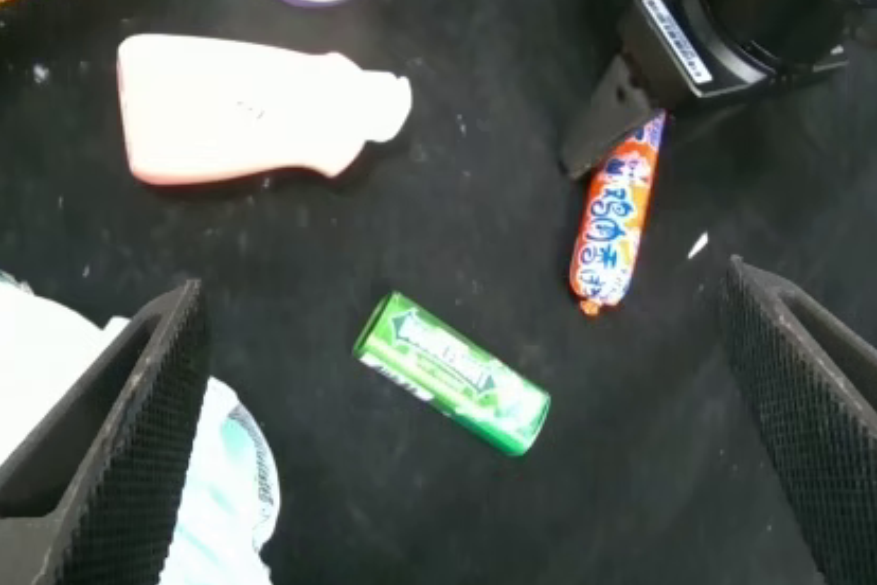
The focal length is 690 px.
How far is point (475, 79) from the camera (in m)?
0.332
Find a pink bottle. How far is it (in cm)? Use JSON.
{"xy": [240, 109], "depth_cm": 25.2}
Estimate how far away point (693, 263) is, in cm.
36.0
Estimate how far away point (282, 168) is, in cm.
28.1
